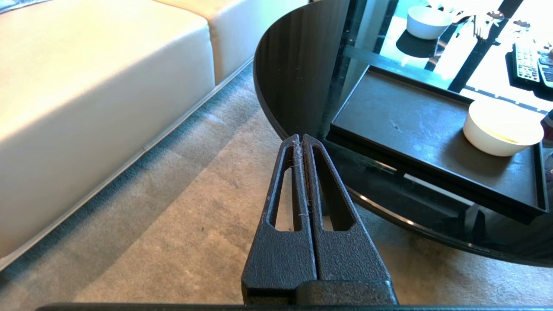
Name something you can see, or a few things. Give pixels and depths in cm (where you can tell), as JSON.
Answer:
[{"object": "dish", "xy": [501, 130]}, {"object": "tray", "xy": [389, 117], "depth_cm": 55.8}]

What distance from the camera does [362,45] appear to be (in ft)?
2.48

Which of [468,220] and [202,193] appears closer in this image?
[468,220]

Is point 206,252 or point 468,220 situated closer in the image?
point 468,220

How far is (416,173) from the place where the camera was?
1.568 ft

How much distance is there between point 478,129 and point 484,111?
0.09 m

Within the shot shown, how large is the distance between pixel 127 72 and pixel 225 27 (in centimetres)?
41.9

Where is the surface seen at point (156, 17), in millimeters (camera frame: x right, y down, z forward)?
(-364, -442, 848)

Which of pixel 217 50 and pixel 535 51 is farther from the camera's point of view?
pixel 217 50

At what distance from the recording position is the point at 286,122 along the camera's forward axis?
1.764 feet

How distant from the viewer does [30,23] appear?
77.4 centimetres

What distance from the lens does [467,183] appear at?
0.45 meters

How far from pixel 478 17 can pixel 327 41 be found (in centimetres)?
56.6

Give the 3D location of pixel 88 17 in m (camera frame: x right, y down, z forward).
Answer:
(-0.549, -0.428, 0.816)

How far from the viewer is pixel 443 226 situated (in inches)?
16.37

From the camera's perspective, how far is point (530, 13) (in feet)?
3.10

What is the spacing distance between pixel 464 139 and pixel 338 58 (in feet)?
1.14

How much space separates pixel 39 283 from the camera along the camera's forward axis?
2.449 ft
